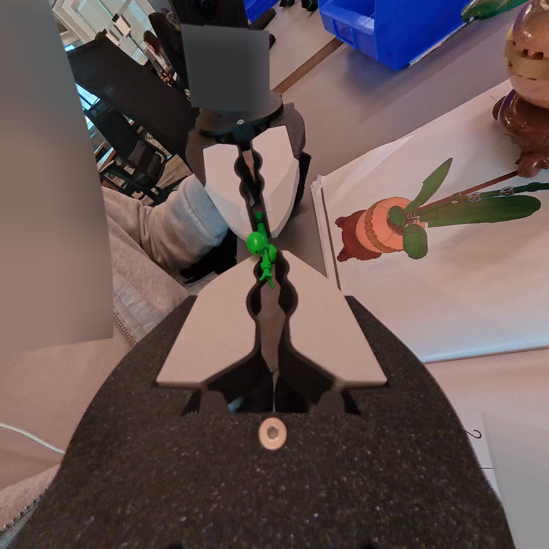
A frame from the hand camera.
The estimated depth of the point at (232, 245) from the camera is 34 cm.
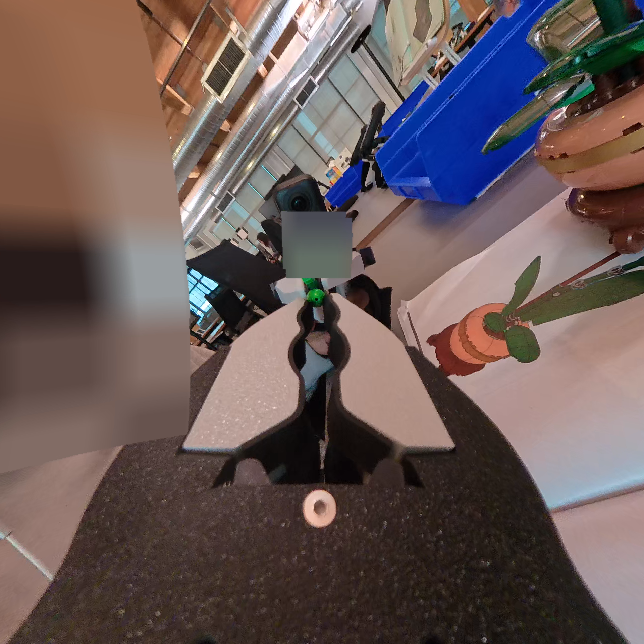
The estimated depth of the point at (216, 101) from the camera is 371 cm.
